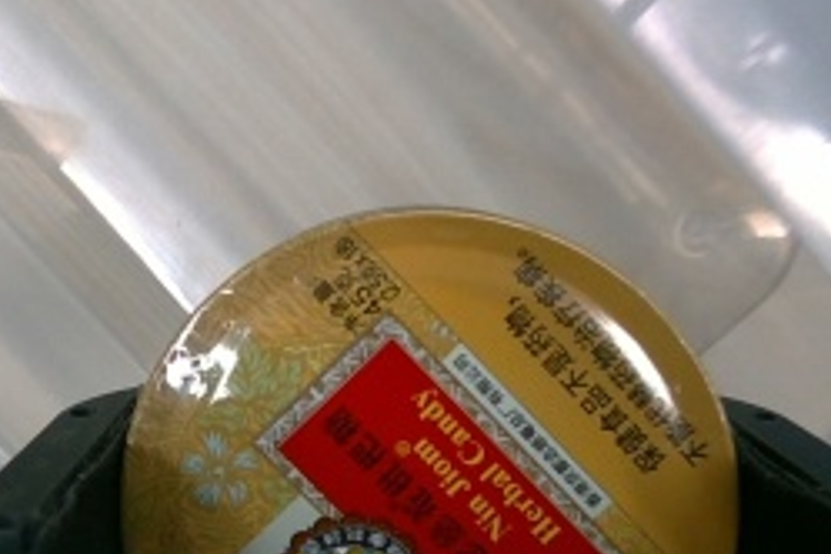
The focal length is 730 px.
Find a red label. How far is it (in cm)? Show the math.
Location: (392, 448)
Edges: (415, 538), (503, 451)
Size in pixels = √((503 − 415)² + (538 − 451)²) = 124 px
True size ≈ 1.3 cm
Depth = focal length × true size / size in pixels = 730 × 1.3 / 124 = 7.7 cm
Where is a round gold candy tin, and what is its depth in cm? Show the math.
Location: (432, 498)
Edges: (125, 498), (735, 498)
Size in pixels = 735 − 125 = 610 px
True size ≈ 6.8 cm
Depth = focal length × true size / size in pixels = 730 × 6.8 / 610 = 8.1 cm
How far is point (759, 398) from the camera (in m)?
0.212
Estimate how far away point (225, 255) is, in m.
0.213
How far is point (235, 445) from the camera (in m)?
0.078
